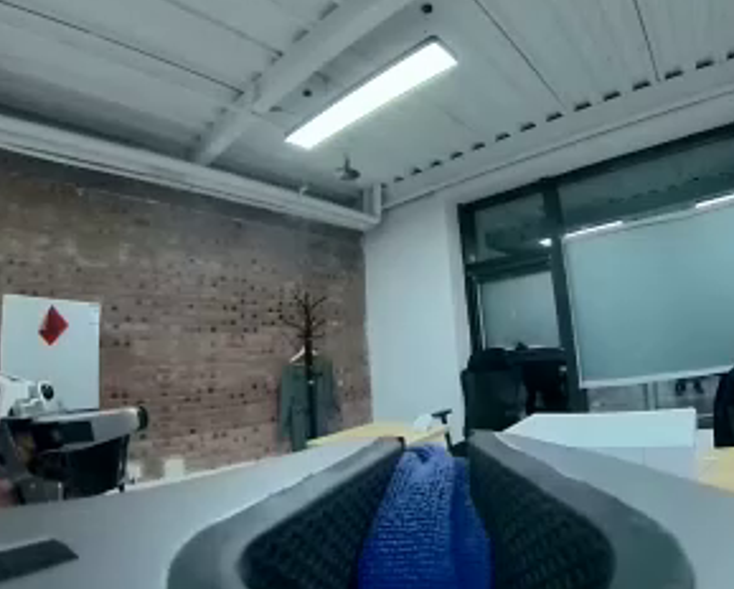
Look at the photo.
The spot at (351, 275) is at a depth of 4.27 metres.
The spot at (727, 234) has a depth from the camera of 2.09 metres.
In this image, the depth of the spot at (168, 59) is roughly 2.00 metres.
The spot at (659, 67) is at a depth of 1.92 metres.
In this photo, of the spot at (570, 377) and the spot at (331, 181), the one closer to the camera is the spot at (570, 377).
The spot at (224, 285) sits 3.27 metres from the camera.
